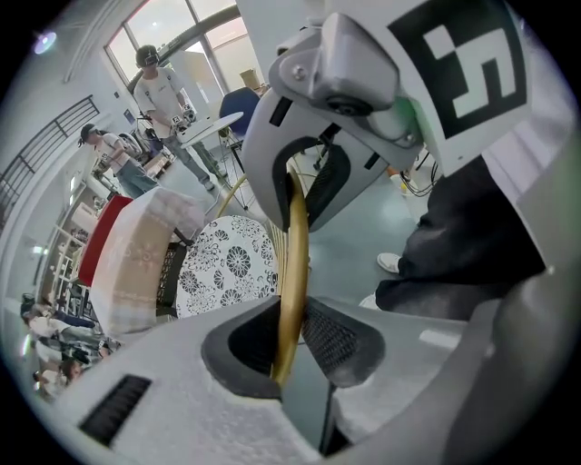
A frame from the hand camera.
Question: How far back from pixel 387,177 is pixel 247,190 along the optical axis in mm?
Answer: 294

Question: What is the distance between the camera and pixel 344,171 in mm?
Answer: 104

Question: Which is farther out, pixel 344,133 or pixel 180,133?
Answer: pixel 180,133

